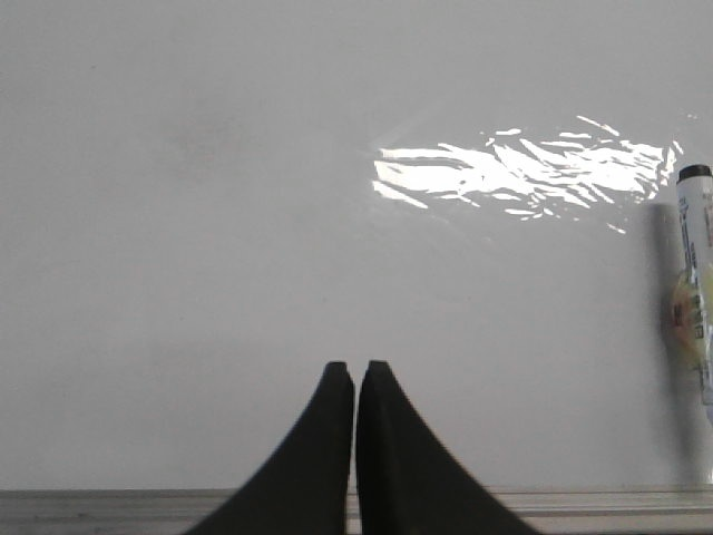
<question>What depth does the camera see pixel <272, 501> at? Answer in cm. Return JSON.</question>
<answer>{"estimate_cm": 6.7}</answer>
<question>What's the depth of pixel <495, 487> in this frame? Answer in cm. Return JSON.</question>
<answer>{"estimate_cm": 22.8}</answer>
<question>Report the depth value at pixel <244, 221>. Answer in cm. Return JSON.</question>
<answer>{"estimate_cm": 25.4}</answer>
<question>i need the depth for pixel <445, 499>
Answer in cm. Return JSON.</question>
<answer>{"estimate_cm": 6.8}</answer>
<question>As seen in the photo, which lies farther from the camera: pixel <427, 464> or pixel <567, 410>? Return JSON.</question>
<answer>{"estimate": "pixel <567, 410>"}</answer>
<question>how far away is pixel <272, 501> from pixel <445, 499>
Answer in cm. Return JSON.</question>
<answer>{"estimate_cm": 2.1}</answer>
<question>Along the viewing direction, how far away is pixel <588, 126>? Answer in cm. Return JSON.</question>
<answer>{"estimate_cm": 27.9}</answer>
